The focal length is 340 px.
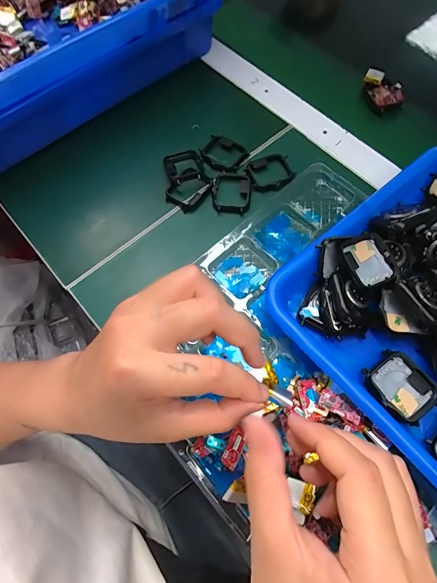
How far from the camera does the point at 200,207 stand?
343 millimetres

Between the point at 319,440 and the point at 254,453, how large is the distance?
32 millimetres

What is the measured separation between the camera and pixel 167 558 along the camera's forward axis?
0.32 meters

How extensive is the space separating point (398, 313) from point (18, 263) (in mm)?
827

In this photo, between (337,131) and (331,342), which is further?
(337,131)

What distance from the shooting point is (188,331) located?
0.534ft

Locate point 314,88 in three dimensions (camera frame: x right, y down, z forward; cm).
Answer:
(39.6, -84.2, 142.7)

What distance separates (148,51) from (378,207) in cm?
28.5

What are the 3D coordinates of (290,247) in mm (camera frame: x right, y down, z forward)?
(66, -41, 319)

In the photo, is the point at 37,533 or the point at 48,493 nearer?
the point at 37,533

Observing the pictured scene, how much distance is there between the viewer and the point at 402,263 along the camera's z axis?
0.27m

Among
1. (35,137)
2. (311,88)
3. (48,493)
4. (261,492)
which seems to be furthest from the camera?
(311,88)

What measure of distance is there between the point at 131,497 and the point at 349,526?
0.29 meters

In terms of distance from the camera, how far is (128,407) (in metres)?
0.16

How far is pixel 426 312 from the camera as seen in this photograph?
24.4 centimetres

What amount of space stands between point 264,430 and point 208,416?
0.04 m

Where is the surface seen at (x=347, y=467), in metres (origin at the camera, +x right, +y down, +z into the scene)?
(0.055, 0.076, 0.148)

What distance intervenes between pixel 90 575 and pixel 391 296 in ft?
0.97

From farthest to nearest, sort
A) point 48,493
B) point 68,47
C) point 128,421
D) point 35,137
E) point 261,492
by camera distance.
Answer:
point 35,137, point 68,47, point 48,493, point 128,421, point 261,492

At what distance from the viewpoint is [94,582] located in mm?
235

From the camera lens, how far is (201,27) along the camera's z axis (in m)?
0.38

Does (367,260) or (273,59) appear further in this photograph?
(273,59)

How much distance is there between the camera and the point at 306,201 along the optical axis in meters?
0.34
